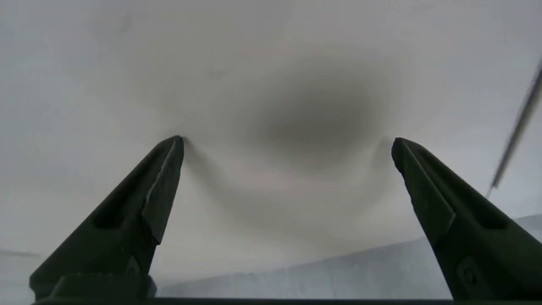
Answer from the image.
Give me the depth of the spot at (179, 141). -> 5.2 in.
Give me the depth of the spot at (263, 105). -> 5.0 in.
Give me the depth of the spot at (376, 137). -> 5.6 in.
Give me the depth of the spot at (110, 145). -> 5.3 in.
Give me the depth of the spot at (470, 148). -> 6.0 in.
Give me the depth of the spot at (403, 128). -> 5.5 in.
